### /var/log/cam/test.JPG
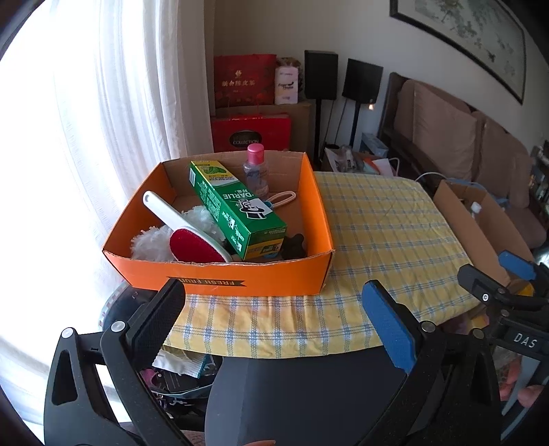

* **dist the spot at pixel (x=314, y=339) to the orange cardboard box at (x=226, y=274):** 0.133 meters
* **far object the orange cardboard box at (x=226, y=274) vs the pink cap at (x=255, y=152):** The pink cap
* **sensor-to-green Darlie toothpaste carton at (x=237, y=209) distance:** 0.259 meters
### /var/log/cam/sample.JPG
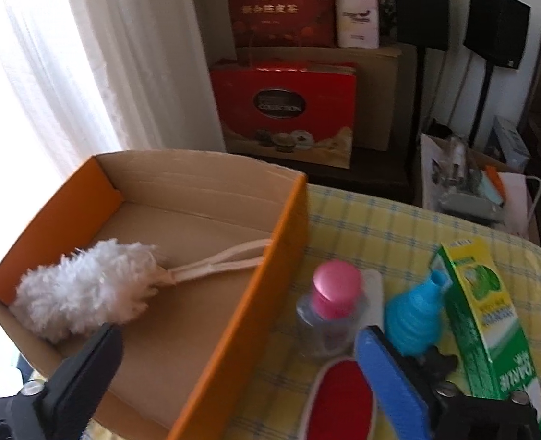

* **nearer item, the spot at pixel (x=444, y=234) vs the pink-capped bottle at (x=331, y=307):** The pink-capped bottle at (x=331, y=307)
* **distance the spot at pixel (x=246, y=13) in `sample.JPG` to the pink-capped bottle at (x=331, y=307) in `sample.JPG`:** 0.636 meters
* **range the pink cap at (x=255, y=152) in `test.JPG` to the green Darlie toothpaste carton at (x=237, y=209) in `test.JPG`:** 0.114 meters
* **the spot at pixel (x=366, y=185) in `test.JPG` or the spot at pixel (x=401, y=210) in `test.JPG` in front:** The spot at pixel (x=401, y=210) in `test.JPG`
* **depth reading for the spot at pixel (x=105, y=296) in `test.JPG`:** 0.365 meters
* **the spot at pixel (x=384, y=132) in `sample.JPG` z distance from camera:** 0.686 meters
